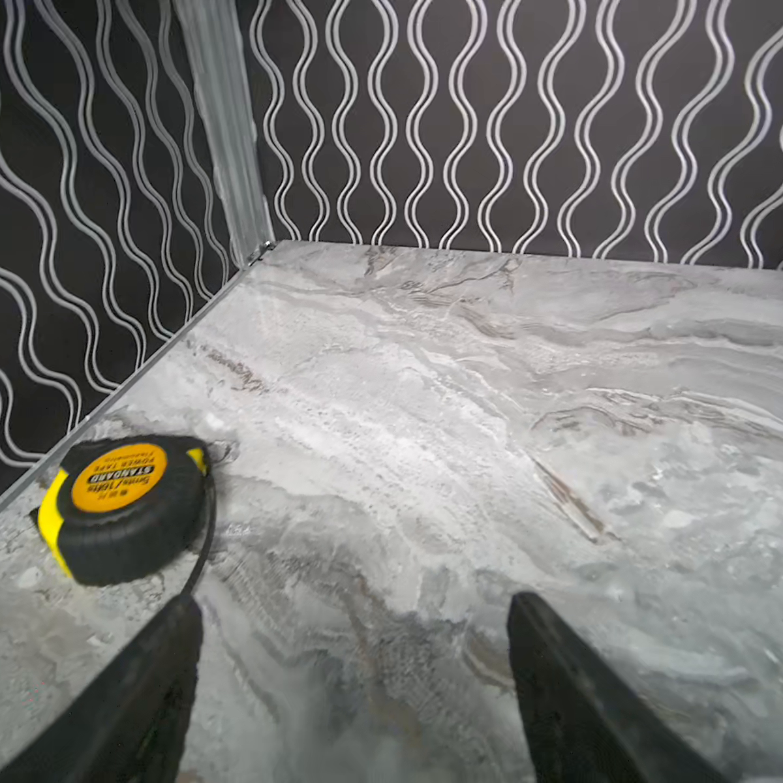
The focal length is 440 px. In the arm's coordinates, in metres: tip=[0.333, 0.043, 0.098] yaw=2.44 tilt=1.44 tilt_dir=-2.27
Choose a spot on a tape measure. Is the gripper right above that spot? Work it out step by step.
Tape measure: pixel (125, 512)
Where the gripper would land: (365, 768)
Offset right in the picture ≈ -0.099 m
Offset up in the picture ≈ 0.071 m
Picture right, in the arm's axes = (cos(yaw), sin(yaw)) = (cos(2.44), sin(2.44)) = (-0.764, 0.645)
Picture up, in the arm's axes = (-sin(yaw), cos(yaw)) = (-0.645, -0.764)
Move = offset right * picture right + offset up * picture up = -0.099 * (-0.764, 0.645) + 0.071 * (-0.645, -0.764) = (0.030, -0.118) m
Target = tip + move = (0.333, 0.043) + (0.030, -0.118) = (0.363, -0.075) m
Distance to move = sqrt(0.030^2 + (-0.118)^2) = 0.122 m
Lined up (within 0.02 m)? 0.122 >= 0.02, so no
